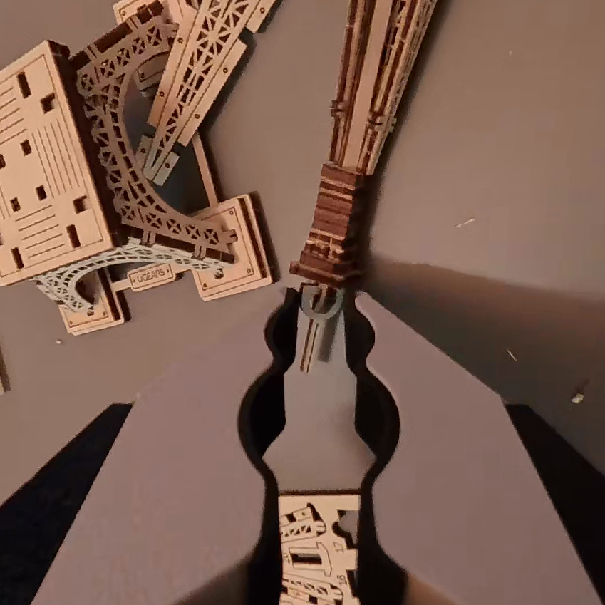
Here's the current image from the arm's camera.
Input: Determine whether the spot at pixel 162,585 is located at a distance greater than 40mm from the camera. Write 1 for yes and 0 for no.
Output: 1
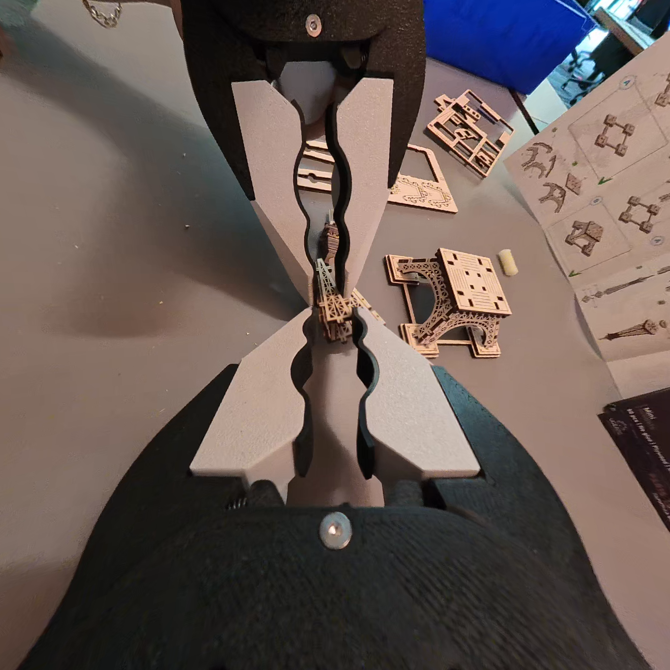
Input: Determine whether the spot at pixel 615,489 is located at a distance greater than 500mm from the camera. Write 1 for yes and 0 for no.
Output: 0
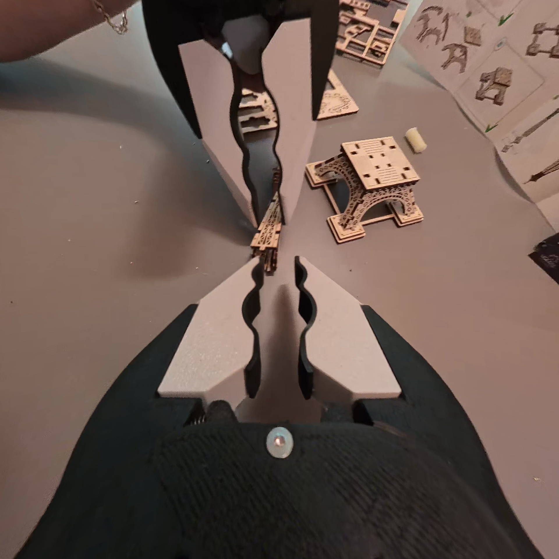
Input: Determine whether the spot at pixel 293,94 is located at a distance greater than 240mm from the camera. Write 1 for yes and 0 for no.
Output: 0
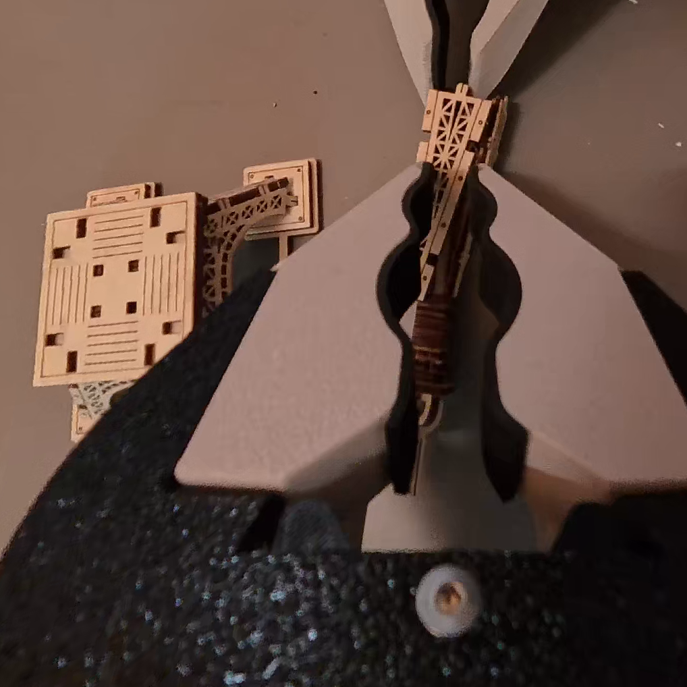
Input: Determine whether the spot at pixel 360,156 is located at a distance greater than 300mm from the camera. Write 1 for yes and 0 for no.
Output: 0
